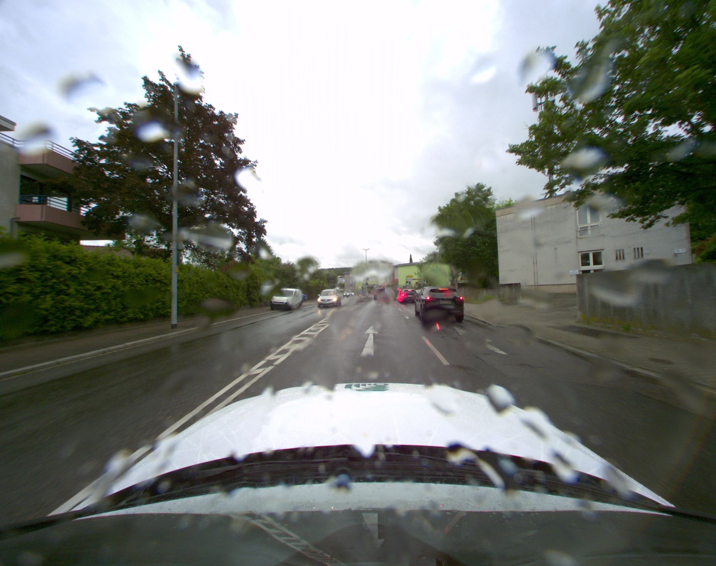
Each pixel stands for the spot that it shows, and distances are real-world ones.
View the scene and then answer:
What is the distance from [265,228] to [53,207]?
33.9ft

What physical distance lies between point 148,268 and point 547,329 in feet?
51.4

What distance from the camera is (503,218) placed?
2767 cm

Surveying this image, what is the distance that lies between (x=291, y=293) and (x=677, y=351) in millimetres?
21362

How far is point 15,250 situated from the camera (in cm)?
755

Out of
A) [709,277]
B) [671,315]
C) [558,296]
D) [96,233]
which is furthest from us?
[558,296]

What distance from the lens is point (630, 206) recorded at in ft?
36.2

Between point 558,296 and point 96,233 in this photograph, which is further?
point 558,296

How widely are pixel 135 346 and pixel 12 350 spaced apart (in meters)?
2.54

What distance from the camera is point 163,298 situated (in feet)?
40.5

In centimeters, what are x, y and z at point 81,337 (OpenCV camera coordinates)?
(-914, 181, 871)

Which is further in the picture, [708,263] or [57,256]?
[57,256]

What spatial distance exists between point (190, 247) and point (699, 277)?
1946 cm

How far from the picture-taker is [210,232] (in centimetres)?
1837

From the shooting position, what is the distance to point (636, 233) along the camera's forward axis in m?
20.7

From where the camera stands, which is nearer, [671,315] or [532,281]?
[671,315]

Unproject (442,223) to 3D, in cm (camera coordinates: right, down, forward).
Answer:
(1081, -771, 3646)

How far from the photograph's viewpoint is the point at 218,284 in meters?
16.6

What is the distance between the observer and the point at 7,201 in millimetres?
12794

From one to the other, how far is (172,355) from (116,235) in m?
10.1

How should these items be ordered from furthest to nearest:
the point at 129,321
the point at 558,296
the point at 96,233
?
the point at 558,296 > the point at 96,233 > the point at 129,321

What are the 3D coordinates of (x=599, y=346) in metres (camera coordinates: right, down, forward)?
(5.47, 1.48, 6.18)

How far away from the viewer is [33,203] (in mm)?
13325
